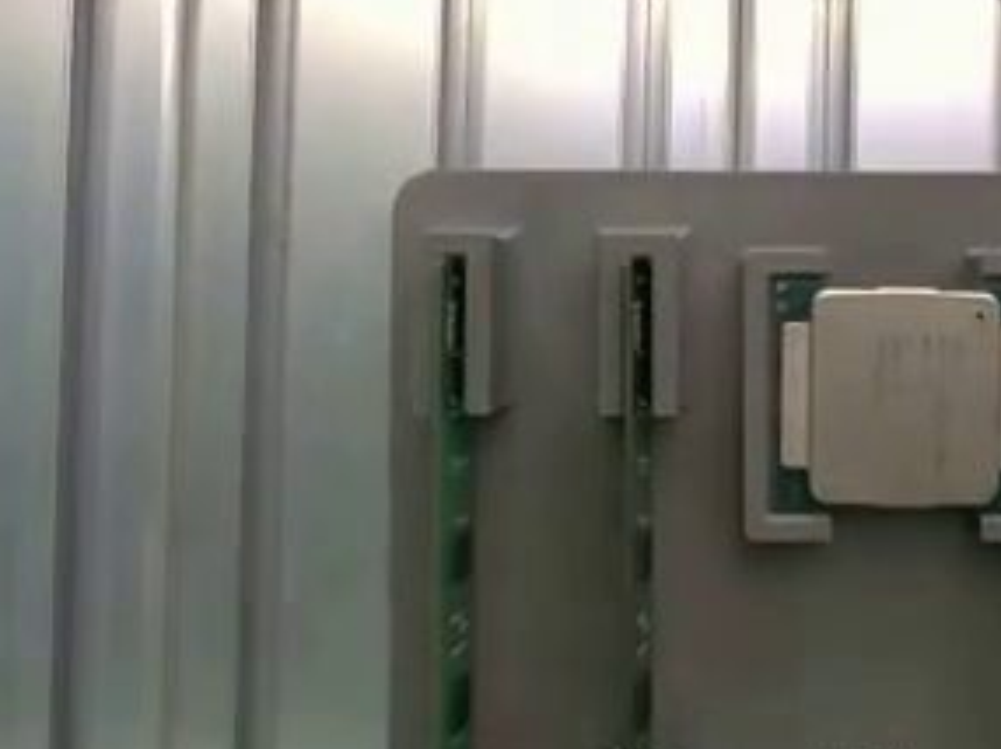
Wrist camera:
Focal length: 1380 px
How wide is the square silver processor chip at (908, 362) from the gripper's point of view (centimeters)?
Around 3.8 cm
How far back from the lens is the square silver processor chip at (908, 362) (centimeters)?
Around 27.4 cm
